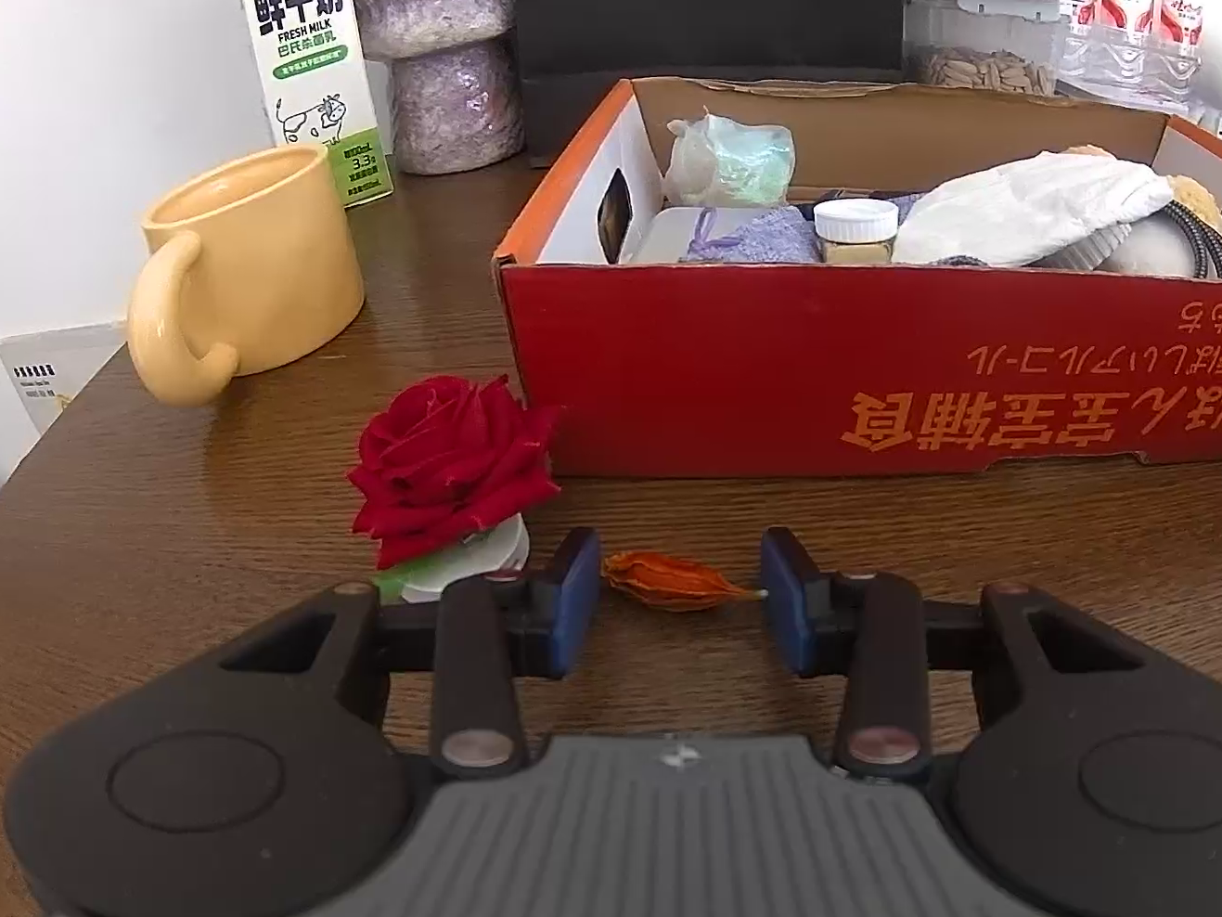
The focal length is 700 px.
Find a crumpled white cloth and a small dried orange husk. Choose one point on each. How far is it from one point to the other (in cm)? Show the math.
Crumpled white cloth: at (1031, 211), depth ≈ 20.5 cm
Small dried orange husk: at (678, 584), depth ≈ 15.8 cm
Offset across the image ≈ 15.6 cm
Depth offset = 20.5 - 15.8 = 4.7 cm
Total distance = √(offset across the image² + depth offset²) = √(15.6² + 4.7²) = 16.3 cm
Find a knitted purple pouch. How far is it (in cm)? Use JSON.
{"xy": [752, 238], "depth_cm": 20.5}
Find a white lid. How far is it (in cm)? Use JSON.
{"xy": [857, 231], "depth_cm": 22.8}
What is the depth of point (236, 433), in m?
0.23
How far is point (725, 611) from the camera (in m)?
0.16
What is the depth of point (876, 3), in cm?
39.4
